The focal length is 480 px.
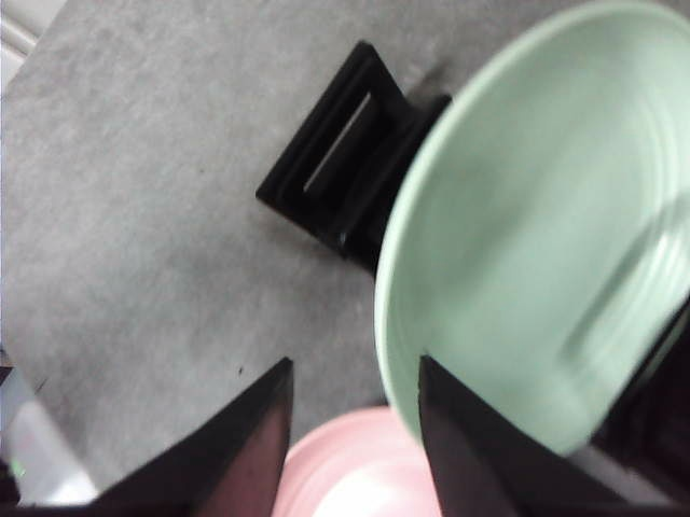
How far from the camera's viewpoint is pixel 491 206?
0.198 meters

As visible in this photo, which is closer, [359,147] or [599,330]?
[599,330]

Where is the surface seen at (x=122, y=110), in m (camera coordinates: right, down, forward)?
(-0.232, -0.148, 0.491)

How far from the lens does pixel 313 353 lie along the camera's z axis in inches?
13.70

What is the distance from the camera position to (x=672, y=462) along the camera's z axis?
24.6 centimetres

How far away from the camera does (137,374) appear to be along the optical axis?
1.322 ft

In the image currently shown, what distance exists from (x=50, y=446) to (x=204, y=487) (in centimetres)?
44.4

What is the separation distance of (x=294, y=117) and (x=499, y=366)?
269mm

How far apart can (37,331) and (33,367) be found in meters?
0.034

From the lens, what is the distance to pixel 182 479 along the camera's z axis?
0.237 ft

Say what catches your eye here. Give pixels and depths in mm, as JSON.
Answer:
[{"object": "green plate", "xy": [539, 238], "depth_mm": 221}]

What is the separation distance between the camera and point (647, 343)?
0.256 m

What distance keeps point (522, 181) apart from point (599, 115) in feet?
0.142

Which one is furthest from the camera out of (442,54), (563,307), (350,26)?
(350,26)

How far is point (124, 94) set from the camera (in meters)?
0.496

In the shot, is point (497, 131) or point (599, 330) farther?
point (599, 330)

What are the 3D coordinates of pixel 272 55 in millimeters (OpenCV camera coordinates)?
(-72, -179, 433)

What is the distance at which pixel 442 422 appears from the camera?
0.313ft
